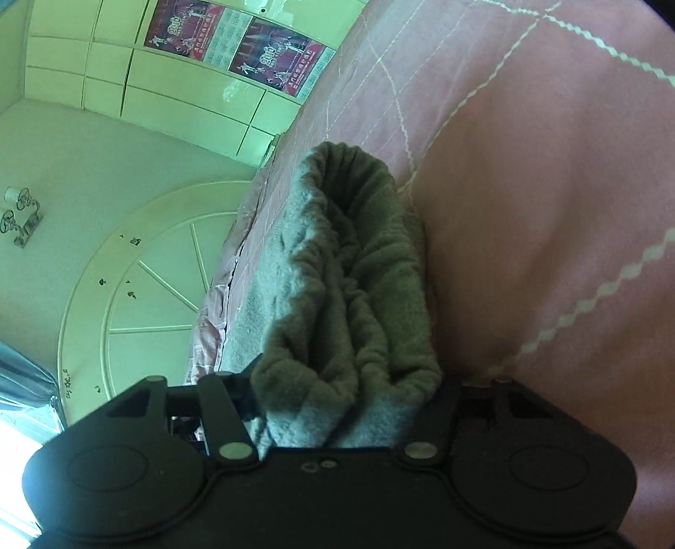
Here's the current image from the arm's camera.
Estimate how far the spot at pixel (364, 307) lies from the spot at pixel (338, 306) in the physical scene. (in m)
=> ~0.009 meters
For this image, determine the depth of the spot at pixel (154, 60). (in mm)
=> ~1316 millimeters
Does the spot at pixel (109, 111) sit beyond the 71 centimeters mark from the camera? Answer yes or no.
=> yes
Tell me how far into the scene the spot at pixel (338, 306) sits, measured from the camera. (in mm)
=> ~103 millimeters
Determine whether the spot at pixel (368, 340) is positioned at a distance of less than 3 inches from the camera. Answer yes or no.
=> no
